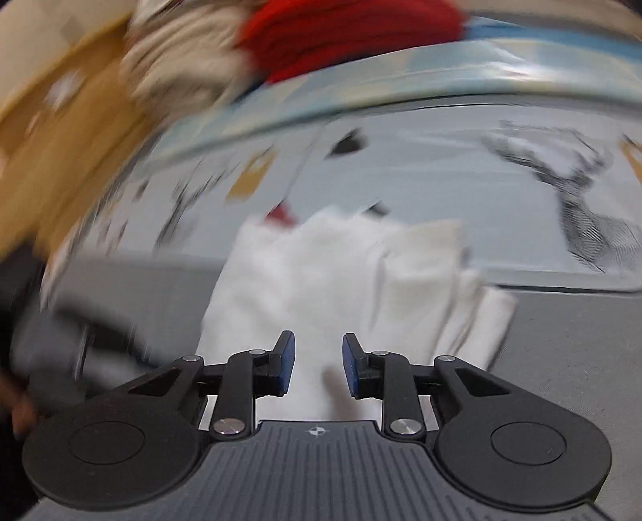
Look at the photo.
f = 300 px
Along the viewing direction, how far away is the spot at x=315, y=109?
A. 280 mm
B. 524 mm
B. 524 mm
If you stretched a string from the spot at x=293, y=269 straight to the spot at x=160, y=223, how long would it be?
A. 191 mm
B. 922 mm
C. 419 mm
C. 419 mm
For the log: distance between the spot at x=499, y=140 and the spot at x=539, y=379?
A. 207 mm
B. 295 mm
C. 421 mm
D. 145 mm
B. 295 mm
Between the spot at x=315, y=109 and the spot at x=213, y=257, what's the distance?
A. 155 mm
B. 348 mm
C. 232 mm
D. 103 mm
B. 348 mm
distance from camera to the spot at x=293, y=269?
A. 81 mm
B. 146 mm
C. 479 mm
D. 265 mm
D. 265 mm
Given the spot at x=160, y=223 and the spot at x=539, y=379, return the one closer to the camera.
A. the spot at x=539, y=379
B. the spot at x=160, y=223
A. the spot at x=539, y=379
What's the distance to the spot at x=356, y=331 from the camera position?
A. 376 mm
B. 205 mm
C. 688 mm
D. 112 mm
B. 205 mm
